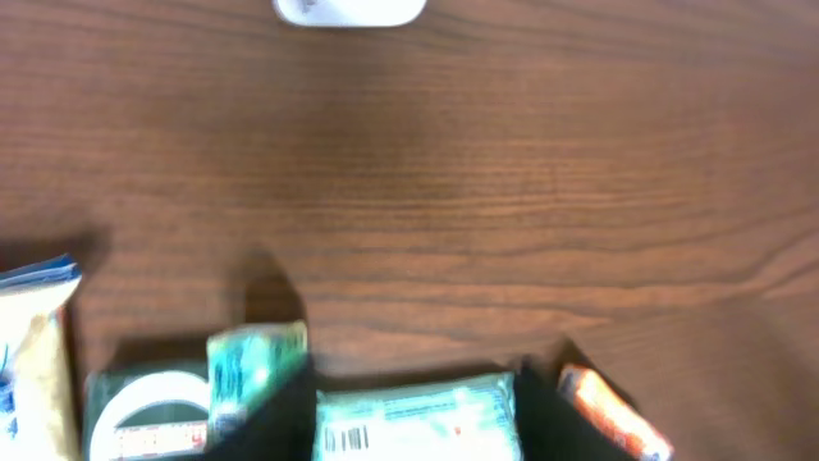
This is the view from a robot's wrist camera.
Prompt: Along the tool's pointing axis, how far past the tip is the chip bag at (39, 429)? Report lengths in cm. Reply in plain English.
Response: 4.5 cm ahead.

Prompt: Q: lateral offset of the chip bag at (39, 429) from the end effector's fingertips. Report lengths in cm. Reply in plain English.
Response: It's 15.2 cm left.

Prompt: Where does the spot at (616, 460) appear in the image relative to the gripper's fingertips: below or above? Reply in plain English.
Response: The spot at (616, 460) appears below the gripper's fingertips in the image.

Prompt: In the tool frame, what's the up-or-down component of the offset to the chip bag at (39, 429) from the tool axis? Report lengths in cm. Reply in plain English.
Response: Target offset 7.5 cm down.

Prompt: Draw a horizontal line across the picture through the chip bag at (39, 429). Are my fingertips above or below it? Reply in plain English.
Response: In the picture, the fingertips are above the chip bag at (39, 429).

